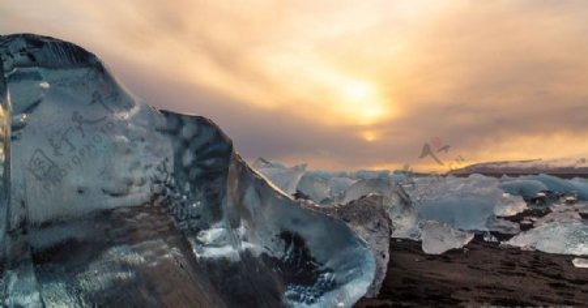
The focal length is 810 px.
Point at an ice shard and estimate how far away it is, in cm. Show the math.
Pixel: (367, 229)
Endpoints: (352, 201), (384, 277)
Span in pixels = √((384 − 352)² + (277 − 201)²) = 82 px
Physical span ≈ 40.9 cm
Depth = focal length × physical span / span in pixels = 810 × 40.9 / 82 = 404.0 cm
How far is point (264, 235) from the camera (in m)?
3.161
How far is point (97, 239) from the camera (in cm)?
283.0
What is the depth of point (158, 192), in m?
2.972
